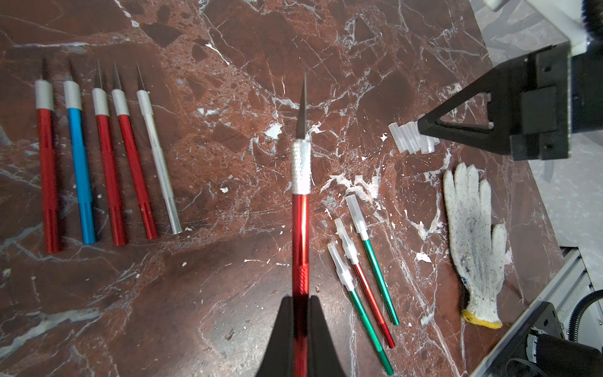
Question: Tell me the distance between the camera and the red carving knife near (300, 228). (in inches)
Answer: 3.3

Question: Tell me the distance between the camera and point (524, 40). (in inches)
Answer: 19.1

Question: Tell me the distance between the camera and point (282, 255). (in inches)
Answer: 8.0

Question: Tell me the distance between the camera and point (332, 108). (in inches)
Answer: 10.3

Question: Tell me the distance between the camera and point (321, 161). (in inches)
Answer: 9.5

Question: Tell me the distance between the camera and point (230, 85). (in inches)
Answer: 8.4

